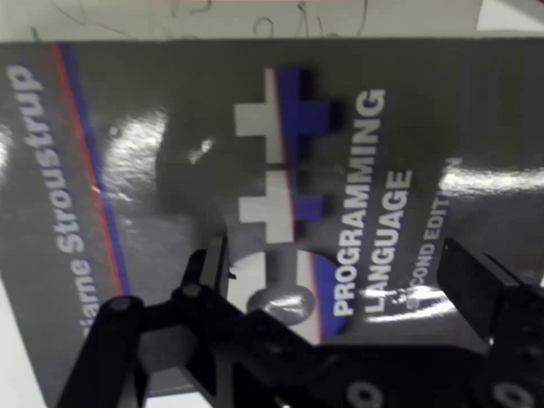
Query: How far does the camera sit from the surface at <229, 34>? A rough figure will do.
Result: 0.17 meters.
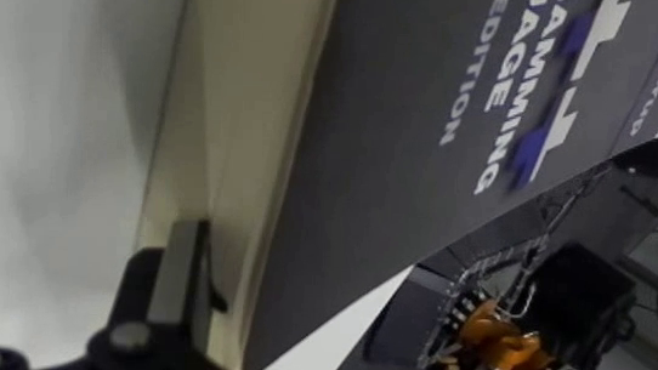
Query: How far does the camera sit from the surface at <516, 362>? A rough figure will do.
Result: 2.70 meters.
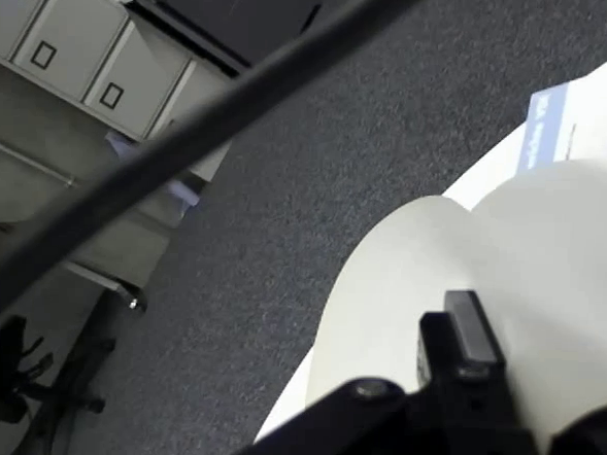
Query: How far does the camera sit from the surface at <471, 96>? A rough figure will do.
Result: 1.95 meters.
